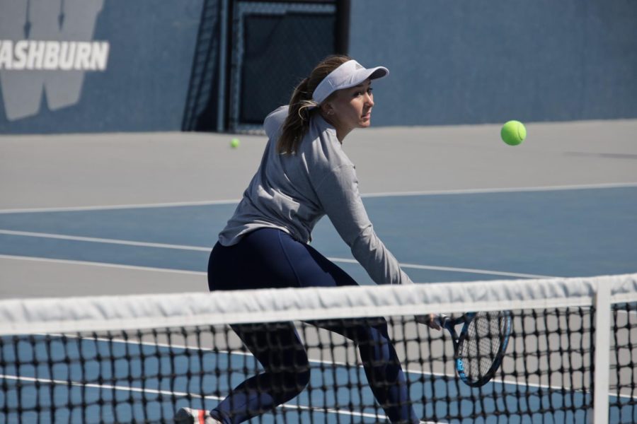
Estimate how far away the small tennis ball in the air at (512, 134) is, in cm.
2156.2
